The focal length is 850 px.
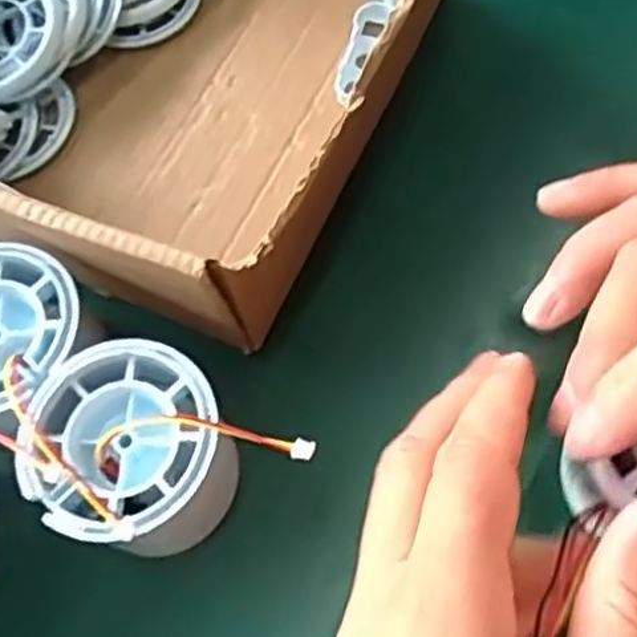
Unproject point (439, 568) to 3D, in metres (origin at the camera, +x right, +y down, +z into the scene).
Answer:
(0.026, 0.052, 0.187)

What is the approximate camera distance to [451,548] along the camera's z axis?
0.625 feet

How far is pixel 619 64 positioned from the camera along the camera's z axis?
18.57 inches

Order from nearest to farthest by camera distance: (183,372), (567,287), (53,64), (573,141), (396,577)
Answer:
1. (396,577)
2. (567,287)
3. (183,372)
4. (53,64)
5. (573,141)

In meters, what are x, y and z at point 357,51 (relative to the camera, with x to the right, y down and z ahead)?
(0.017, -0.113, 0.345)

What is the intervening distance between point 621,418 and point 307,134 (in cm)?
18.1

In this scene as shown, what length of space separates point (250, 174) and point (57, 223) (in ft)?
0.335

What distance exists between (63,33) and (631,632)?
11.34 inches

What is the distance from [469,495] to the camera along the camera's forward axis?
0.653 feet

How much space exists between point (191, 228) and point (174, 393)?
87mm

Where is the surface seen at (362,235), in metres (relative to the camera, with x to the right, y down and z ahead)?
(0.018, -0.034, 0.338)

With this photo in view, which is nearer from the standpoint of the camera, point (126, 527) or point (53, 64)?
point (126, 527)

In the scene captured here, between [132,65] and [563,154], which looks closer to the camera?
[132,65]

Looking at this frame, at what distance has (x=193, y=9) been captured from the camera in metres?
0.363

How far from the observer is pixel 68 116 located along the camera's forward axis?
34.8cm

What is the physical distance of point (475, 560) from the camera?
189 millimetres

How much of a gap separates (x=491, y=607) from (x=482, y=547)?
0.48 inches

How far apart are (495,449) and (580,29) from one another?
33.5cm

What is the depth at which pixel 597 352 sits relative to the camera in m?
0.218

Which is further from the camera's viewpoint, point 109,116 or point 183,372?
point 109,116

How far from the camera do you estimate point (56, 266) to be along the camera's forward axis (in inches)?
10.66

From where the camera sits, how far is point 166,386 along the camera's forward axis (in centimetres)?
25.7

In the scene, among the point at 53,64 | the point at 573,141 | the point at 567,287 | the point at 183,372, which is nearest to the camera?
the point at 567,287
